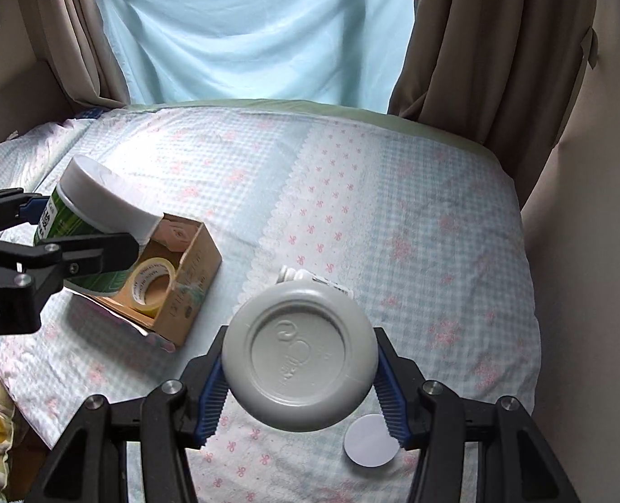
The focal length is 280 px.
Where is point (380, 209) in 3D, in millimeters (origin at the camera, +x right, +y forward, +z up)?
(130, 499, 78)

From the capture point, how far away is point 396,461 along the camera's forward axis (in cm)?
27.0

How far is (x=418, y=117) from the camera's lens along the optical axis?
2.242 ft

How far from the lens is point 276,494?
0.25 metres

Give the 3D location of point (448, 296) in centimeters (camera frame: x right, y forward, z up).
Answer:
(22.1, 39.9, -6.9)

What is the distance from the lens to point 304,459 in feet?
0.92

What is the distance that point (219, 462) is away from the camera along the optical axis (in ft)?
0.90

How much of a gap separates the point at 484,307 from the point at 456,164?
1.149 ft

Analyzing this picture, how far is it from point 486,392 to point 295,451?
0.930 feet

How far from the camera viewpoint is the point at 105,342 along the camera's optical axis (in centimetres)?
36.7

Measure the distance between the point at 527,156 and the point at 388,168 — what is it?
45.4 cm

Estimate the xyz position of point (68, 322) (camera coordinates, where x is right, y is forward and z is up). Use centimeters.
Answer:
(-47.6, 38.1, -13.4)

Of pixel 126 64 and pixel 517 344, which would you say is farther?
pixel 126 64

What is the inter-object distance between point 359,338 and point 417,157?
23.30 inches

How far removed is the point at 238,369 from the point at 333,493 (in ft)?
1.03

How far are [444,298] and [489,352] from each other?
117 millimetres

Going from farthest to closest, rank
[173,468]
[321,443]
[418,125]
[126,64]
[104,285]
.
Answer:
1. [126,64]
2. [418,125]
3. [321,443]
4. [104,285]
5. [173,468]

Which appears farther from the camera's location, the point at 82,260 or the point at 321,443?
the point at 321,443

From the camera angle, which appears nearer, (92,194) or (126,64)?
(92,194)

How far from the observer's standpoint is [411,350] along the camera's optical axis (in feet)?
1.19

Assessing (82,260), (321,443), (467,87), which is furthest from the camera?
(467,87)

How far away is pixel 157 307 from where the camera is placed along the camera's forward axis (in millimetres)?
367

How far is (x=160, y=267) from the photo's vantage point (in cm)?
41.9
